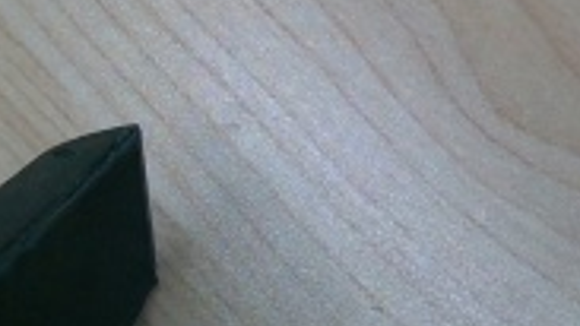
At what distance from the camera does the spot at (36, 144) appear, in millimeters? 121 mm
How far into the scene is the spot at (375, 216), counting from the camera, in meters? 0.107 m
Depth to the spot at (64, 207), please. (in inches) 2.9 in
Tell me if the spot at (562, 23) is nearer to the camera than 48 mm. no
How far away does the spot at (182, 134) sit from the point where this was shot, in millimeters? 118 mm
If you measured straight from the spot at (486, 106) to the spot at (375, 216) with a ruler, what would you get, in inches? 1.0 in
